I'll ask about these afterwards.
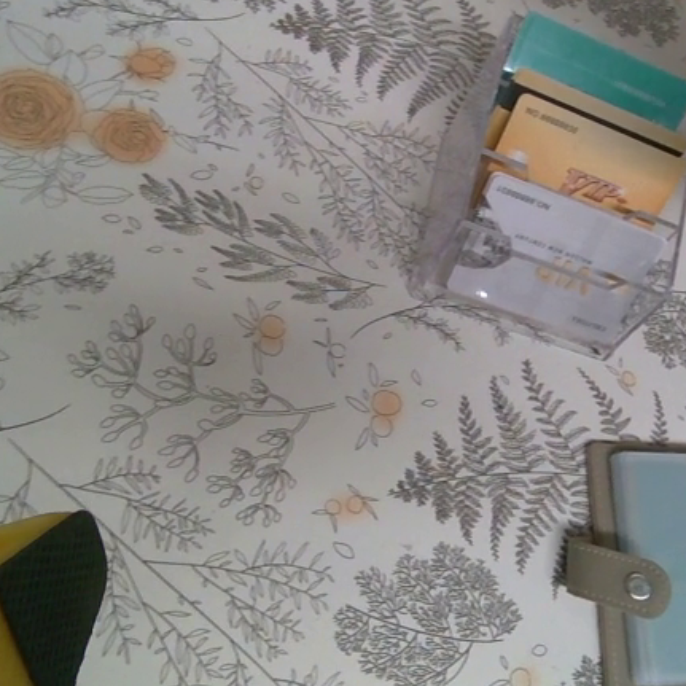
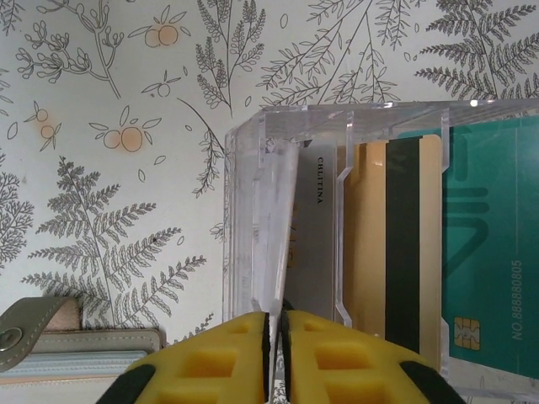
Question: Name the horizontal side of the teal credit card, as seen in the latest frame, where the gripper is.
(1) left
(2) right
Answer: 1

